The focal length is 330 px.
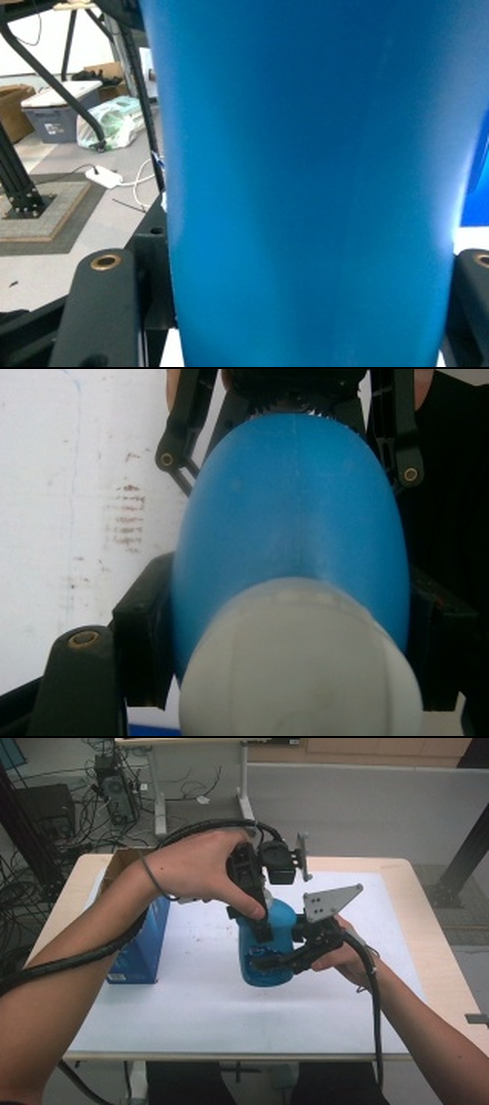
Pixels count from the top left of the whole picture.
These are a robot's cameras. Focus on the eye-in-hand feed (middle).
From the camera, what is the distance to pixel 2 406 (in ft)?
1.135

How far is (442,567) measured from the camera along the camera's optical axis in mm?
381

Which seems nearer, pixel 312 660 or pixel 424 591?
pixel 312 660

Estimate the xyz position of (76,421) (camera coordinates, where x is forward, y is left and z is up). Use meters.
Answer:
(0.347, 0.176, 0.138)

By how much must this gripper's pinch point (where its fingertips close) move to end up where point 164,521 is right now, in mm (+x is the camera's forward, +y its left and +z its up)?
(241, 95, 41)

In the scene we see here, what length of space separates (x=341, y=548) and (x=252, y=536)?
0.77 inches

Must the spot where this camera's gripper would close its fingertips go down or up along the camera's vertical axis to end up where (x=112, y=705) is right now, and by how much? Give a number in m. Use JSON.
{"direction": "down", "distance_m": 0.017}

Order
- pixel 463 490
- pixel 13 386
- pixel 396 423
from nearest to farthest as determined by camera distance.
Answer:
1. pixel 396 423
2. pixel 13 386
3. pixel 463 490

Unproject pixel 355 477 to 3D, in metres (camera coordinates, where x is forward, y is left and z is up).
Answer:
(0.081, -0.027, 0.018)

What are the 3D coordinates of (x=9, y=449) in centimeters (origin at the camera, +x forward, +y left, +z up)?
(35.0, 25.0, 11.0)

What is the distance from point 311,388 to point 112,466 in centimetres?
25.1

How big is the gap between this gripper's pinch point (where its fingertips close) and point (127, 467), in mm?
289

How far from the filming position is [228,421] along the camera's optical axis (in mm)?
178

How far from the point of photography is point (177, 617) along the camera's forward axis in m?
0.082

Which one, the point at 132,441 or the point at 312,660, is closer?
the point at 312,660

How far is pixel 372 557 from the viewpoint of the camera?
7.5 centimetres

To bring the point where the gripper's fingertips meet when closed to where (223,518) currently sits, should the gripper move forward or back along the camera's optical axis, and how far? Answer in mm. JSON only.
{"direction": "back", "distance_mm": 36}

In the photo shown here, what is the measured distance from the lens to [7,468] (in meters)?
0.351

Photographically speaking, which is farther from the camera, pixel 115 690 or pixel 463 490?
pixel 463 490

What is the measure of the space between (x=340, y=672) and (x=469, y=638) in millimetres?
39

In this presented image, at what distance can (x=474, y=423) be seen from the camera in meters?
0.395

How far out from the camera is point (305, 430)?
0.275 ft

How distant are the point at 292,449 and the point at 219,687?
5.6 centimetres

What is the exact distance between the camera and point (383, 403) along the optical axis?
0.536ft

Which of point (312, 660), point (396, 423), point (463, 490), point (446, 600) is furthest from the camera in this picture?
point (463, 490)

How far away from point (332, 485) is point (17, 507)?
1.264 ft

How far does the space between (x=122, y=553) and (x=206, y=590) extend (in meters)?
0.308
